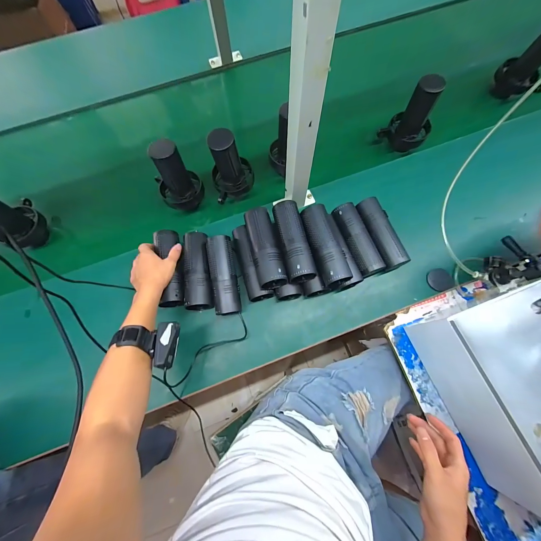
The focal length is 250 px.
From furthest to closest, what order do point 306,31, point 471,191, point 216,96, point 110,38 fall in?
point 216,96 > point 110,38 > point 471,191 > point 306,31

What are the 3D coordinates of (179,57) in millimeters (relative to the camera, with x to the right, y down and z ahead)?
(-495, -1160, 1365)

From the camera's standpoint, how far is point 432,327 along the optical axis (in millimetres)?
505

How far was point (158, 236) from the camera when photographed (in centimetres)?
55.0

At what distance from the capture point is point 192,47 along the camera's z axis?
52.52 inches

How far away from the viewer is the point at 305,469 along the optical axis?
1.186ft

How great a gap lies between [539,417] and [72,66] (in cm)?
190.2

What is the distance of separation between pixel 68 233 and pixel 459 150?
1.051 m

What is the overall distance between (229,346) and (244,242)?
22.4cm

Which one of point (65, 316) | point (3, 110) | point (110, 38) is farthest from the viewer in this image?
point (110, 38)

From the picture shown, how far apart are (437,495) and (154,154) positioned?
2.347ft

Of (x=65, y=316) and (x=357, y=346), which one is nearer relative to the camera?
(x=65, y=316)

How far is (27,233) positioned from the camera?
21.95 inches

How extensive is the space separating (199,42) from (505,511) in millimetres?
2013

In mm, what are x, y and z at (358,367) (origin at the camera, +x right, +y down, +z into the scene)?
(187, 206, 530)

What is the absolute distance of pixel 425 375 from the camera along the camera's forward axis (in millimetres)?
509

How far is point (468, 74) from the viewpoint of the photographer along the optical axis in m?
0.787

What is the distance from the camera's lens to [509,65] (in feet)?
2.242

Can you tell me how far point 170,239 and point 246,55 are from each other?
2.191ft

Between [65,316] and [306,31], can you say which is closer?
[306,31]

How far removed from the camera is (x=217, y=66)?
78.3 centimetres

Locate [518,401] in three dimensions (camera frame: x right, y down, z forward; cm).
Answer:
(34.5, 18.3, 34.9)

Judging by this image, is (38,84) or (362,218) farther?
(38,84)
